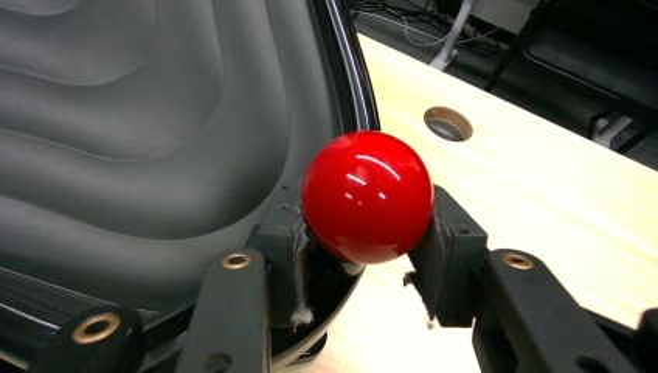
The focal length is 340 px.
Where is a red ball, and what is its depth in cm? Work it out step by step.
Pixel: (367, 184)
Endpoints: (301, 198), (432, 198)
Size in the image = 432 − 301 = 131 px
True size ≈ 3.3 cm
Depth = focal length × true size / size in the image = 340 × 3.3 / 131 = 8.6 cm
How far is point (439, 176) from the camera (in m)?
0.284
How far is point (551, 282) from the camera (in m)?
0.064
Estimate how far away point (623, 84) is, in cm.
88.9
